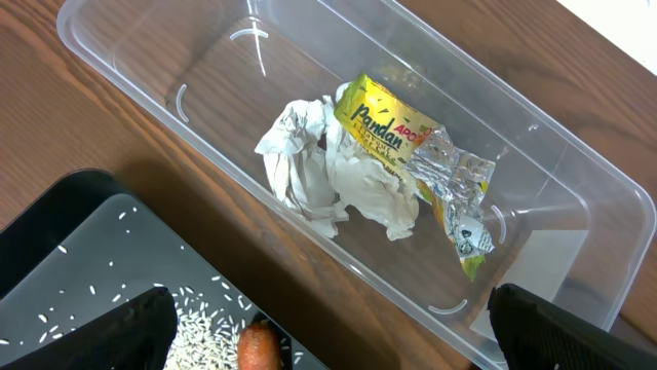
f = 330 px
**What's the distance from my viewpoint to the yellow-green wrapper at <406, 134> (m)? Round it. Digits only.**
0.24

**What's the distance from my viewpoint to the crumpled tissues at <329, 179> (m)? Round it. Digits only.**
0.24

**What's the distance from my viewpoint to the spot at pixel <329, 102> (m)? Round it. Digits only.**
0.23

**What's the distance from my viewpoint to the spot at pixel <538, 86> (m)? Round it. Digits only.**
0.31

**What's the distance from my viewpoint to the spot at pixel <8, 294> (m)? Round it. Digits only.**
0.23

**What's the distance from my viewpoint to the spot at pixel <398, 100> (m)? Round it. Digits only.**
0.25

